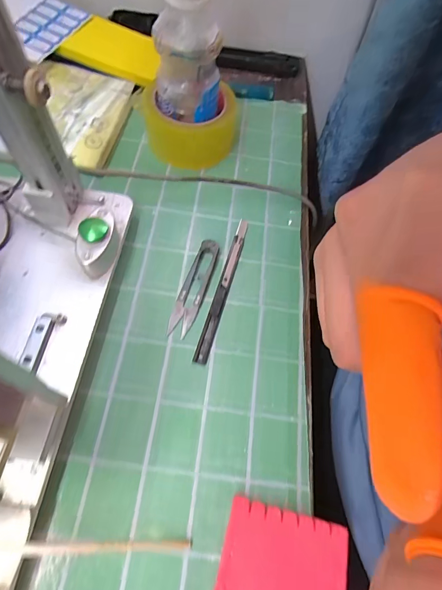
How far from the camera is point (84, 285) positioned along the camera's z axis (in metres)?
0.292

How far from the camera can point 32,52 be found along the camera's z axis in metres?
0.401

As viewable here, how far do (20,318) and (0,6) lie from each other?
0.203m

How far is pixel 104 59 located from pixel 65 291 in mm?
312

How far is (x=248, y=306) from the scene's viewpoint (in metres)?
0.317

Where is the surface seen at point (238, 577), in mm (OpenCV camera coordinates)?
(11, 177, 214)

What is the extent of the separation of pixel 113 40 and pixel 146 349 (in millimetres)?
395

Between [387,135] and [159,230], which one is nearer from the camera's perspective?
[159,230]

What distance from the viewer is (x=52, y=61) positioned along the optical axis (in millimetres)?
416

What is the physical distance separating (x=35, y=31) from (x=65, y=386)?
43.1cm

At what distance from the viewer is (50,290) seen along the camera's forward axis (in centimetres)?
29.0

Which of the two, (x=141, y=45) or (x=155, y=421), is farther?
(x=141, y=45)

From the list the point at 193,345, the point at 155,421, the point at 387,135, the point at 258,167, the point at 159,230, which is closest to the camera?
the point at 155,421

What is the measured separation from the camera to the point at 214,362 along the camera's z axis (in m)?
0.290

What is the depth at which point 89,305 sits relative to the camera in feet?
0.944

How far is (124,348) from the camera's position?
11.38 inches

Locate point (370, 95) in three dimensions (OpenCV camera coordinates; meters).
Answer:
(0.179, -0.239, 0.408)

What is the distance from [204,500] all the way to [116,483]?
0.064 metres

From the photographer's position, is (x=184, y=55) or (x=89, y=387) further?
(x=184, y=55)

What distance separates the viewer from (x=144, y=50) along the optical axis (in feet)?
1.410

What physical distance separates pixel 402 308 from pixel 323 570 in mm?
217

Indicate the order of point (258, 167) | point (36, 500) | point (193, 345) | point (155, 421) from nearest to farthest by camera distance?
point (36, 500), point (155, 421), point (193, 345), point (258, 167)

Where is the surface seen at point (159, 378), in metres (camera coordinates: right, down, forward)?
(-0.051, 0.069, 0.280)
